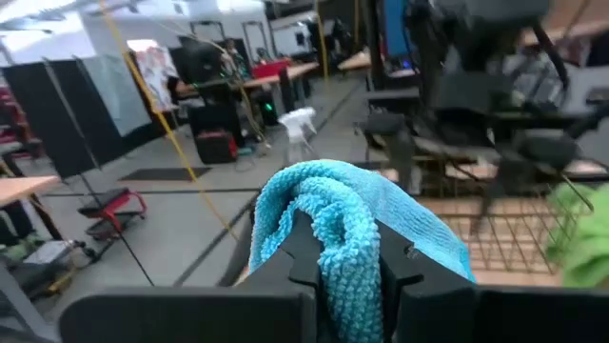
Does point (151, 198) lie farther from the camera than point (6, 130)?
A: Yes
B: No
Answer:
A
Does point (249, 102) lie farther from the camera than point (176, 272)?
A: No
B: Yes
Answer:
B
Does point (152, 164) lie farther from the camera than point (520, 208)?
A: Yes
B: No
Answer:
A
Depth to point (182, 87), please.
A: 1.52 metres
B: 4.67 metres
C: 0.87 metres
D: 2.67 metres
Answer:
B
